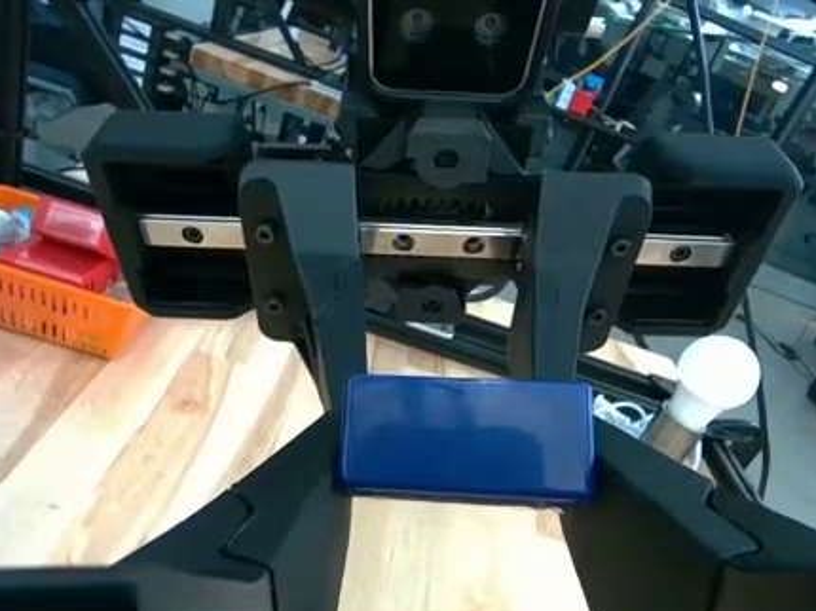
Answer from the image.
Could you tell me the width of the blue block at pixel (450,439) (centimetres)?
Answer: 1.8 centimetres, roughly.
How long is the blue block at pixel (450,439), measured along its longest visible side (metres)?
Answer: It comes to about 0.038 metres.
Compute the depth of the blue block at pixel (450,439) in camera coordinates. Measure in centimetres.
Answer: Looks like 9.6 centimetres.
